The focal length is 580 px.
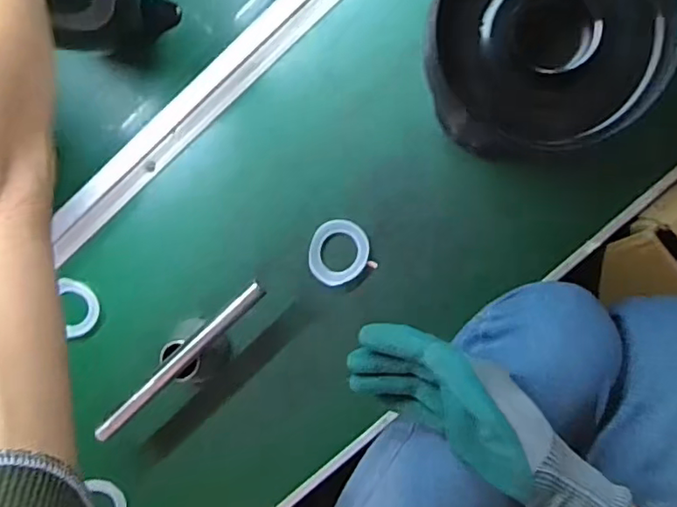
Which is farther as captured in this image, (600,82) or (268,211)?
(268,211)

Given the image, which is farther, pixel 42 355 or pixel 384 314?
pixel 384 314

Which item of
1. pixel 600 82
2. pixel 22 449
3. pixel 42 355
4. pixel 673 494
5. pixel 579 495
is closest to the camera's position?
pixel 22 449

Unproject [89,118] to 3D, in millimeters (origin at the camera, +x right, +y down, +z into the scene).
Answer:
(-249, -135, 581)

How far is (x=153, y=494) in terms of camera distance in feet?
1.949

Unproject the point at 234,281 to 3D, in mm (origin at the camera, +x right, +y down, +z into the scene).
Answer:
(-102, 27, 572)

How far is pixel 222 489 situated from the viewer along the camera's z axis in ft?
1.969

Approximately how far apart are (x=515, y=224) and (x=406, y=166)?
0.396ft

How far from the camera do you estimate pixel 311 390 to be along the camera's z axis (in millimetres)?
584

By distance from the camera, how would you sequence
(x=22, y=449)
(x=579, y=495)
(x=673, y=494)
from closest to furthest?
(x=22, y=449) → (x=579, y=495) → (x=673, y=494)

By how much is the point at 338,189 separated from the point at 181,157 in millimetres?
160

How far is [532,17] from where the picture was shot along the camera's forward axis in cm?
30.6

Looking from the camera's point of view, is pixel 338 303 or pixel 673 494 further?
pixel 338 303

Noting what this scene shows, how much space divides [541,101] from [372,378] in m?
0.233

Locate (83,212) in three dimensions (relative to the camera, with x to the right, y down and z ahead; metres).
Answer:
(-0.250, -0.040, 0.569)

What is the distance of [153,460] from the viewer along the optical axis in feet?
1.934

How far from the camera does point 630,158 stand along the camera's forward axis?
640mm

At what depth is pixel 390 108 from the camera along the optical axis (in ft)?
1.788

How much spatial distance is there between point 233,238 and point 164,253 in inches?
2.87

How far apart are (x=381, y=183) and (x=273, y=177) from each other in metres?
0.105

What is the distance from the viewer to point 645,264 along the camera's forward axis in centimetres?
50.6

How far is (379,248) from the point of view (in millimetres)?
561

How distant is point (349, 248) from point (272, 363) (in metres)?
0.140
